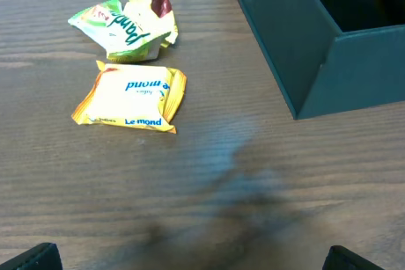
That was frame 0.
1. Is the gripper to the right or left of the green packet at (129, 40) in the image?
right
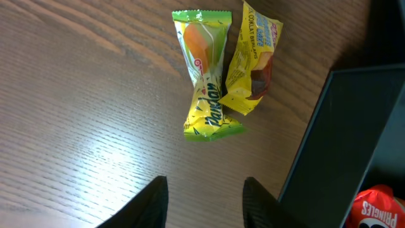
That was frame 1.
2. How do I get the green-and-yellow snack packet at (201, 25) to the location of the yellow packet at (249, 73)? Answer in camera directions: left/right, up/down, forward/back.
right by 4 cm; down by 4 cm; forward by 0 cm
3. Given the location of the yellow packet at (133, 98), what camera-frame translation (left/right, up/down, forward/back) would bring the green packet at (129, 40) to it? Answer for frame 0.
right by 1 cm; down by 5 cm; back by 2 cm
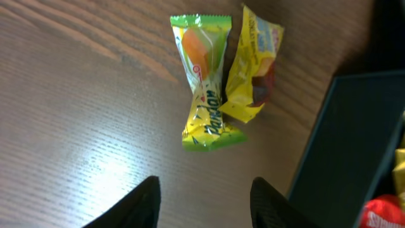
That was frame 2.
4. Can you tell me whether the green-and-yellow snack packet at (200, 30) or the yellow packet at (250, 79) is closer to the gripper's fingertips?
the yellow packet
